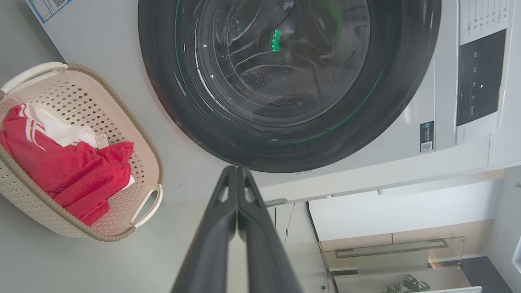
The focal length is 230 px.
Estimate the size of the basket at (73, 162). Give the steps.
Actual size ≈ 27.0 cm
Edges: (6, 84), (132, 232)
Size in the image = √((132 − 6)² + (232 − 84)²) = 194 px
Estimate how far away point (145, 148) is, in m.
0.467
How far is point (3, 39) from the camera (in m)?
0.373
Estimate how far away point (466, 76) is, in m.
0.310
